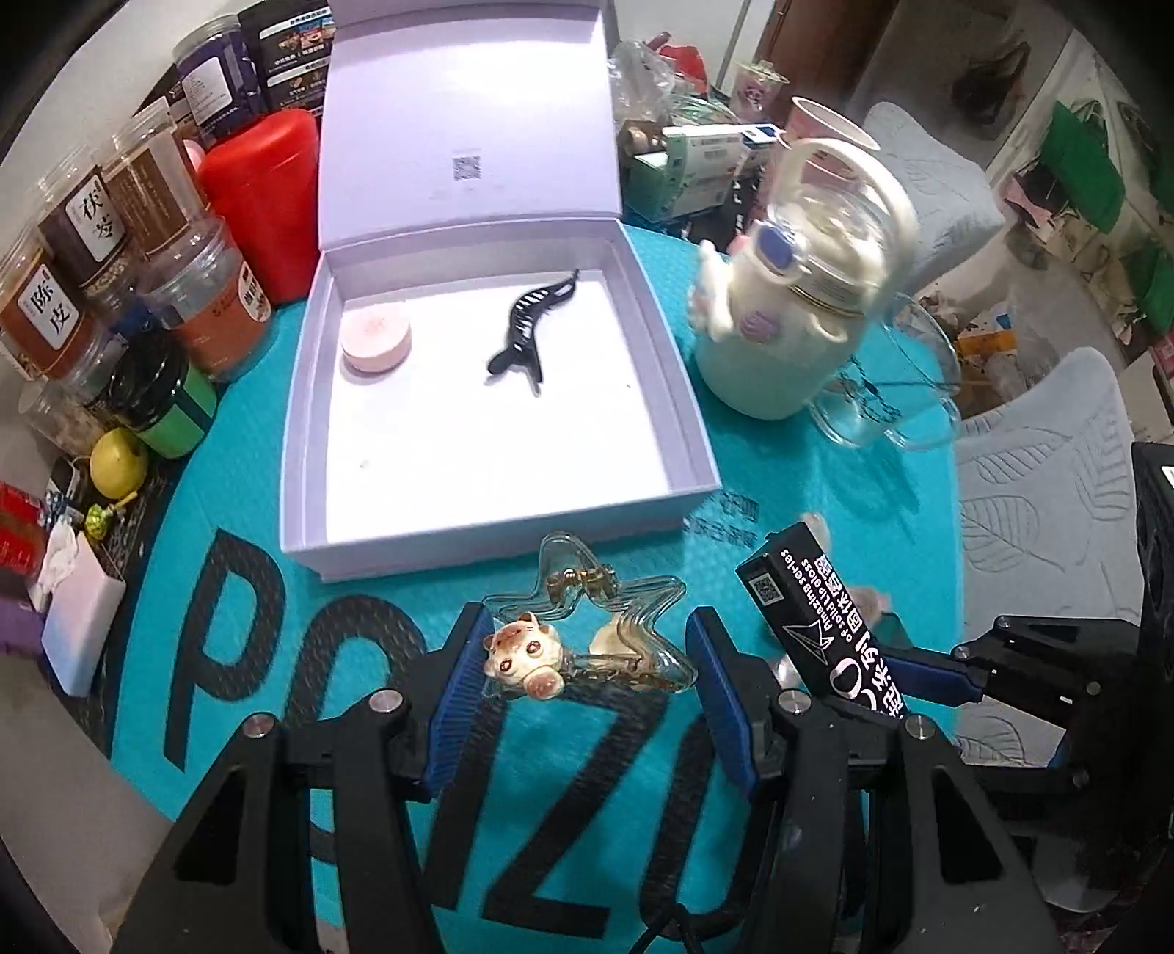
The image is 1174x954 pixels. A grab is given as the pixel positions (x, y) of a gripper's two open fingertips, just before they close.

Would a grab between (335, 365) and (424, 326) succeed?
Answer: No

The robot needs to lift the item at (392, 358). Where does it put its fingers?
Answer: [[399, 388], [400, 301]]

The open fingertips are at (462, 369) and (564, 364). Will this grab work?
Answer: Yes

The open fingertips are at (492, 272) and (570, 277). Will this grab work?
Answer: No

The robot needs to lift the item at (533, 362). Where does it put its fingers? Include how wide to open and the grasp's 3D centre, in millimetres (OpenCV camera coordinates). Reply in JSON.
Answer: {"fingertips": [[498, 313], [553, 326]], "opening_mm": 42, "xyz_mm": [-42, -126, 303]}

